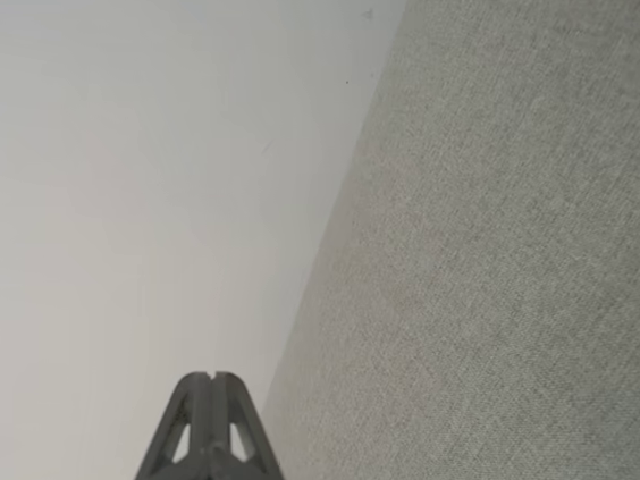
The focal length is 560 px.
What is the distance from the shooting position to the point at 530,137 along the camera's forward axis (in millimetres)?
220

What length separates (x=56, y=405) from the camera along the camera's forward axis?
2.148ft

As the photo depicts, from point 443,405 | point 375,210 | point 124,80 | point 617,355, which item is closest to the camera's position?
point 617,355

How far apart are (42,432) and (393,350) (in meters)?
0.581

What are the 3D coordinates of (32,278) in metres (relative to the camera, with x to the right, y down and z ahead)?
(-0.323, 0.042, 0.586)

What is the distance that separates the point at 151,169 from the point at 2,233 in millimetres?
177

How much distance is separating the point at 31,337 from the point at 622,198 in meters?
0.615

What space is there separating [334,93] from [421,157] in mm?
339

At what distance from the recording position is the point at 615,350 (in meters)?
0.169

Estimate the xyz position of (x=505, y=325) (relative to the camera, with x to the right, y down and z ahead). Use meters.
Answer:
(0.064, 0.030, 0.211)

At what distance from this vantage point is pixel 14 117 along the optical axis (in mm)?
517

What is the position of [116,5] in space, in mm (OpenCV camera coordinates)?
(-188, -220, 513)

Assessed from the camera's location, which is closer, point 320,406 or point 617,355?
point 617,355

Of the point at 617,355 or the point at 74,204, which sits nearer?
the point at 617,355

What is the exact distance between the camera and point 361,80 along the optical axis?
2.017 ft

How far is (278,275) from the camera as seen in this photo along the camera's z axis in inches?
26.95

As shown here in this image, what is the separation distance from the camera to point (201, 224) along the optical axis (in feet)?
2.055

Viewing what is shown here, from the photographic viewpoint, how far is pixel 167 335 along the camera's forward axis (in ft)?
2.198

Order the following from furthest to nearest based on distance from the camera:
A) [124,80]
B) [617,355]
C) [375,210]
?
[124,80] → [375,210] → [617,355]

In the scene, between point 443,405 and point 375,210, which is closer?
point 443,405

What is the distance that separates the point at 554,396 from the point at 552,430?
1.0 cm

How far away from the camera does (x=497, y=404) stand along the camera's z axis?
0.674 feet

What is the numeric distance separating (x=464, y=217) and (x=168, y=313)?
1.596ft
